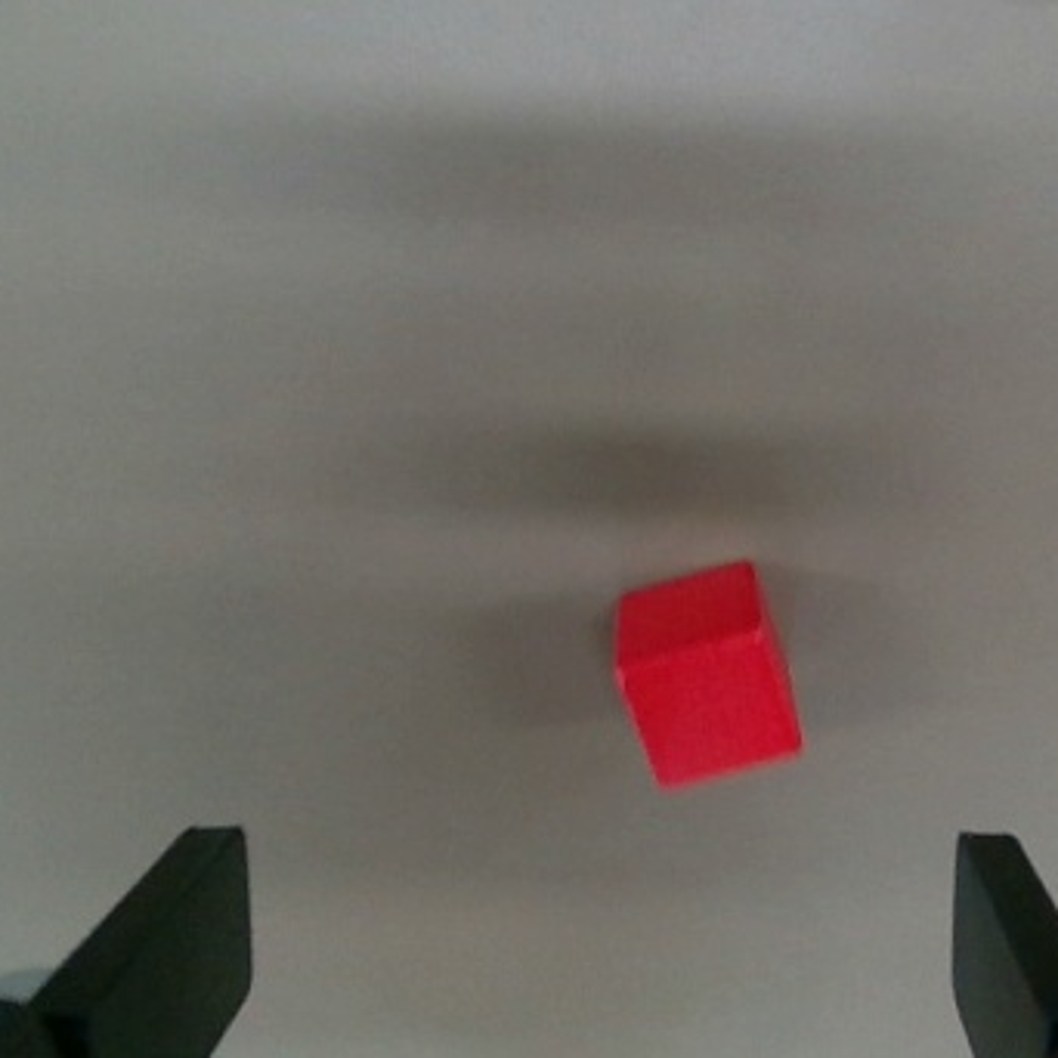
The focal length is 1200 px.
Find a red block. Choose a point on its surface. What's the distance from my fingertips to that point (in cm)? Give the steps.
Where the fingertips would meet: at (605, 859), depth ≈ 16.4 cm
Red block: at (703, 669), depth ≈ 37.5 cm
Forward = object depth - fingertip depth = 37.5 - 16.4 = 21.1 cm
Right of the fingertips ≈ 1.7 cm
Down from the fingertips ≈ 2.0 cm
Distance = √(forward² + right² + down²) = √(21.1² + 1.7² + 2.0²) = 21.3 cm
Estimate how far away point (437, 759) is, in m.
0.44
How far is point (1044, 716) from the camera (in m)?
0.44
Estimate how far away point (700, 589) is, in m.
0.40
